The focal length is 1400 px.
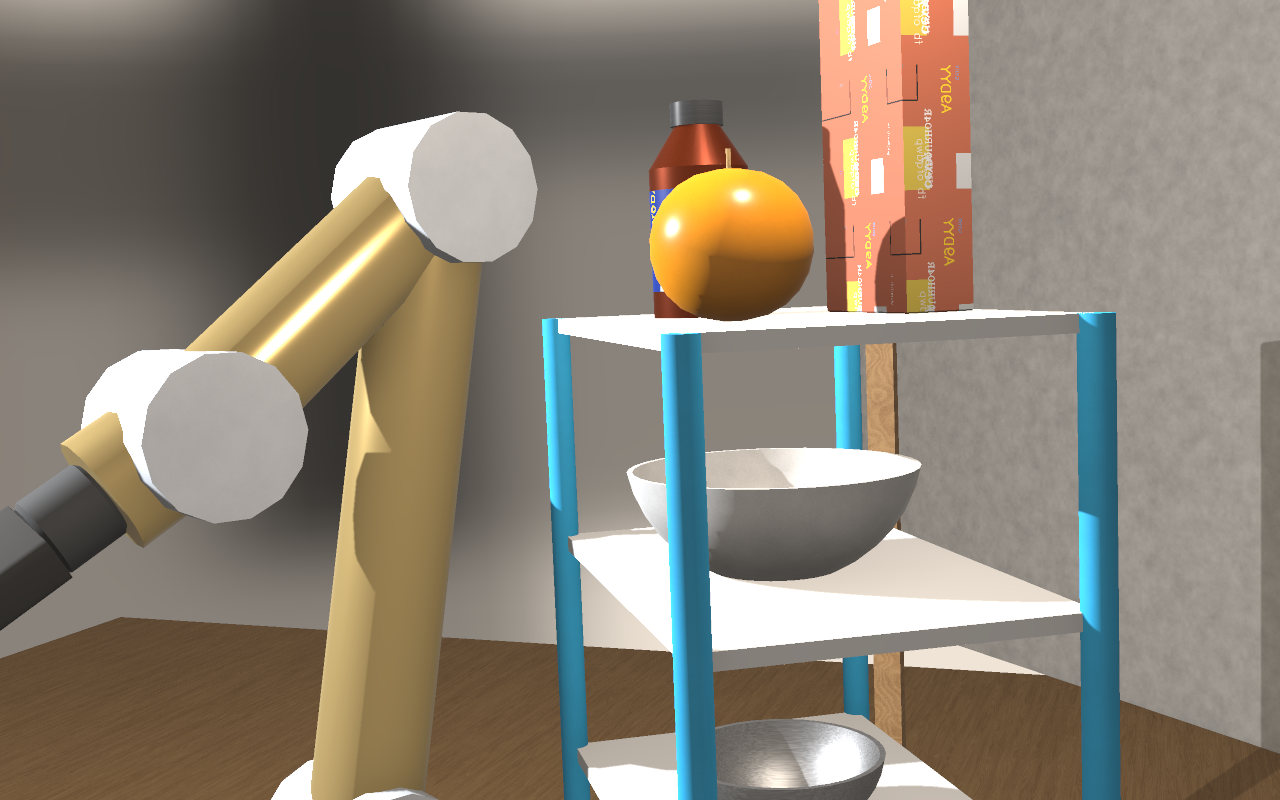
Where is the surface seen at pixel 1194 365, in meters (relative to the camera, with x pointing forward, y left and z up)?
(4.331, -1.717, 0.107)

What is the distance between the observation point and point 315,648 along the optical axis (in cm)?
581.4

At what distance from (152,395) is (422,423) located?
0.209 meters

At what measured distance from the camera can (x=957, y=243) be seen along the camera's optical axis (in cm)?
70.9

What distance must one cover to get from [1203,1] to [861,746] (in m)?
4.018

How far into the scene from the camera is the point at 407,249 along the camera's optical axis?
0.984 meters

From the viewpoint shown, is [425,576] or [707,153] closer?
[707,153]

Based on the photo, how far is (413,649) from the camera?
1007mm

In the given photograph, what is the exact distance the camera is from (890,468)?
78.0 centimetres

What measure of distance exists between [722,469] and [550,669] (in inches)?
183.60

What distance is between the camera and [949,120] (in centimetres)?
70.2

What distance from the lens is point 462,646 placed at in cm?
575.3

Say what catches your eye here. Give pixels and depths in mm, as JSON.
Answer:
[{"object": "bowl", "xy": [789, 516], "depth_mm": 680}]

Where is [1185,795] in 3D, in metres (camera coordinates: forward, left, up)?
(3.864, -1.507, -1.093)

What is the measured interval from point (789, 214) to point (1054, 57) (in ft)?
14.579

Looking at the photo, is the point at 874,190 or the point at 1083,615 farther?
the point at 874,190

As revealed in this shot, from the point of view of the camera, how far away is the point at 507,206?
1.020 m

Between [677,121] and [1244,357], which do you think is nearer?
[677,121]
